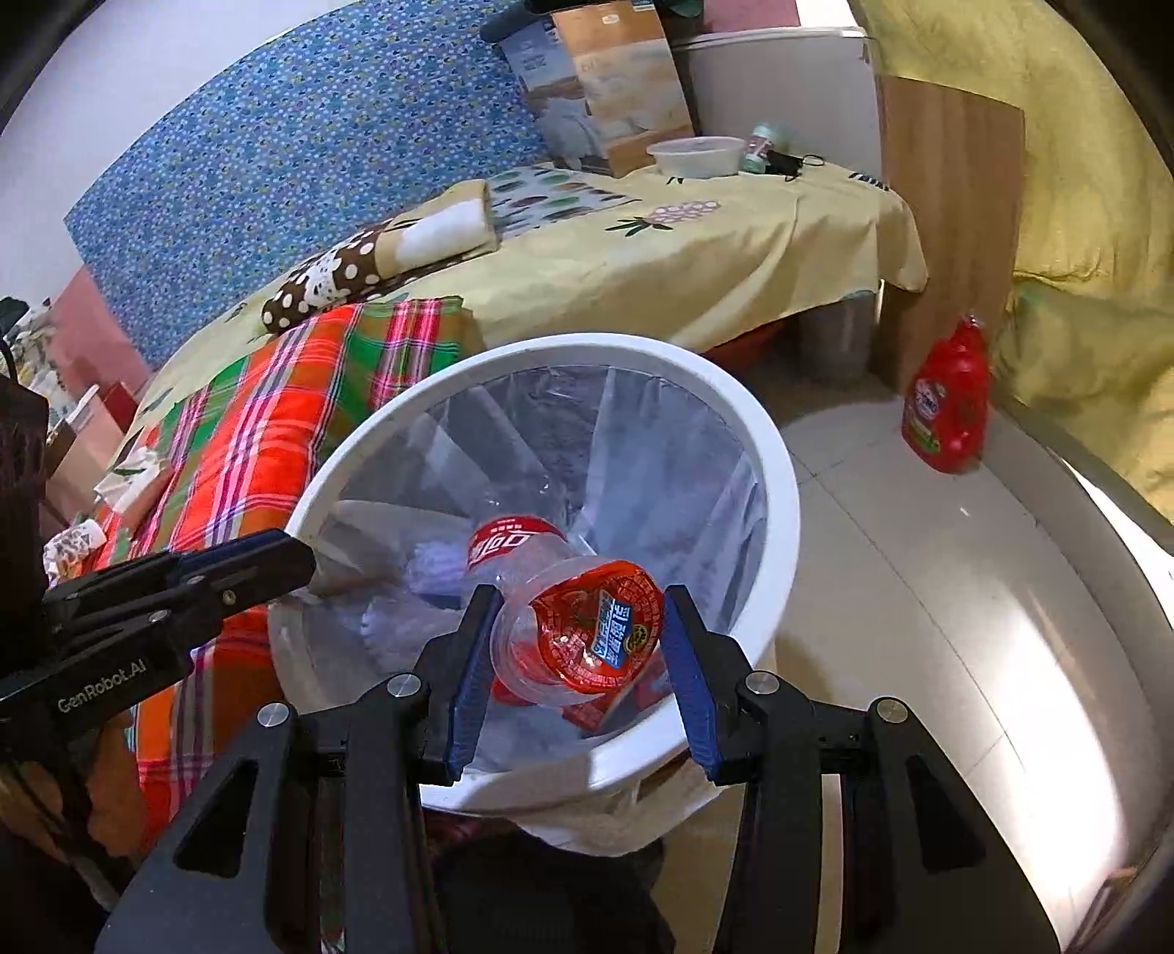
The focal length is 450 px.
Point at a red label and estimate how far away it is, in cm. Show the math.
Position in the image: (503, 534)
Endpoints: (468, 548), (548, 522)
Size in the image = sqrt((548 - 468)^2 + (548 - 522)^2) = 84 px
Real size ≈ 4.4 cm
Depth = focal length * real size / size in the image = 450 * 4.4 / 84 = 23.6 cm
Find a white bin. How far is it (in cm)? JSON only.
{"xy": [633, 753], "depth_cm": 10.6}
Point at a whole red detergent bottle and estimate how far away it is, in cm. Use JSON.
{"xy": [943, 425], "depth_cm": 60.9}
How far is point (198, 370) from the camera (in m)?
0.82
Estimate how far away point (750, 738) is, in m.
0.07
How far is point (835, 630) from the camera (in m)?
0.56
